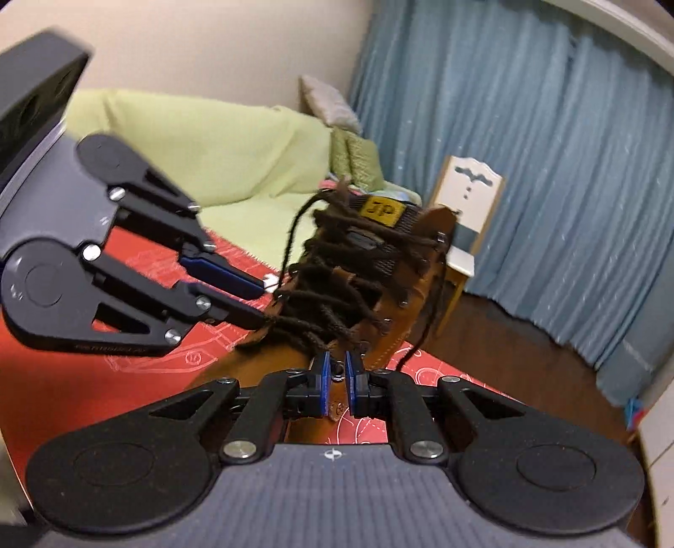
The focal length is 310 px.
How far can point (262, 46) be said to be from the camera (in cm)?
135.4

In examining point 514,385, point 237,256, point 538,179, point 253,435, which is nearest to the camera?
point 253,435

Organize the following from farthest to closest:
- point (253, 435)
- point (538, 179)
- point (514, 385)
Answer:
1. point (538, 179)
2. point (514, 385)
3. point (253, 435)

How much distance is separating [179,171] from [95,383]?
3.443 ft

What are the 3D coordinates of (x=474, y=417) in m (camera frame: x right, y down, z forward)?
(0.034, 0.032, 0.068)

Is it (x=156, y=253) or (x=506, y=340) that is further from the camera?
(x=506, y=340)

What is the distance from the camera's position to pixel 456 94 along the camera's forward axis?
1.828 meters

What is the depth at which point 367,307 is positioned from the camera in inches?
7.52

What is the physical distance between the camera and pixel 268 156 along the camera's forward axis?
1.429 meters

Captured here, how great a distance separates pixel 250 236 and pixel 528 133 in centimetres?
196.5

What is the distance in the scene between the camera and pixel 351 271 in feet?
0.642

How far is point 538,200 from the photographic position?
183.4 centimetres

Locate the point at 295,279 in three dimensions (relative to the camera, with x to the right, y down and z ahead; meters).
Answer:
(-0.027, -0.005, 0.210)

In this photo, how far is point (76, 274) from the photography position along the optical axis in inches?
4.23

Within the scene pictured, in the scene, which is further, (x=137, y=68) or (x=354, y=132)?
(x=354, y=132)

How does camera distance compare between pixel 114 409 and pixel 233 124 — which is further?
pixel 233 124

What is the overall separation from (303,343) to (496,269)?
7.658 ft

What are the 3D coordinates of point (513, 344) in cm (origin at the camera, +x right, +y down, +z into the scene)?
(118.9, 38.3, 183.4)

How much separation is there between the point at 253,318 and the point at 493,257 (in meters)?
2.320

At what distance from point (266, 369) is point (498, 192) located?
6.108 ft

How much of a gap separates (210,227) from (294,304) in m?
1.037

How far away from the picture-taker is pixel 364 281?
0.189 m

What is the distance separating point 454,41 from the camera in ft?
5.442
